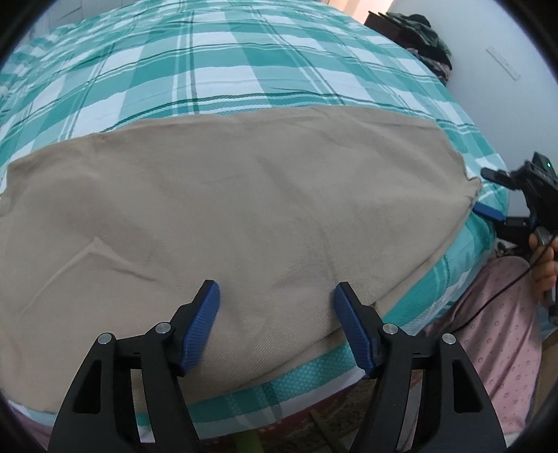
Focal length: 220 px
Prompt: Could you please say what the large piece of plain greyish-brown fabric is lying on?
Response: The checked sheet

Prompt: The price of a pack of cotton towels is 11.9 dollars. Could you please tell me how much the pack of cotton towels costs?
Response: 11.9 dollars

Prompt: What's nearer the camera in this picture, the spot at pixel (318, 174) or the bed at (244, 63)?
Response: The nearer to the camera, of the spot at pixel (318, 174) and the bed at (244, 63), is the spot at pixel (318, 174).

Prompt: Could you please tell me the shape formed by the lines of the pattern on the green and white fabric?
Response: Squares or rectangles

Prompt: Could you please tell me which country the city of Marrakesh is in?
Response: Marrakesh is in Morocco.

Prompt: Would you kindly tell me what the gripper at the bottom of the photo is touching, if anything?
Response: The black gripper fingers appear to be touching the greyish-brown cloth.

